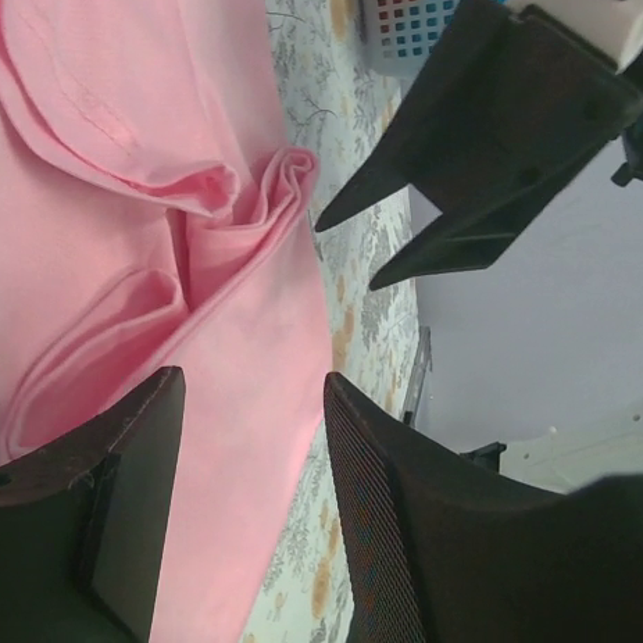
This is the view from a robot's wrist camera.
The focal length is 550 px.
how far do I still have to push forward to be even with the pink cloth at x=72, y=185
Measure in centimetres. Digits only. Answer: 4.6
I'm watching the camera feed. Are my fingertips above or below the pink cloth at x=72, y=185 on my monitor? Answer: below
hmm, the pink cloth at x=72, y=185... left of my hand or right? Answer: left
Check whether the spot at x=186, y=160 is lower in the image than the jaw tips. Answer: no
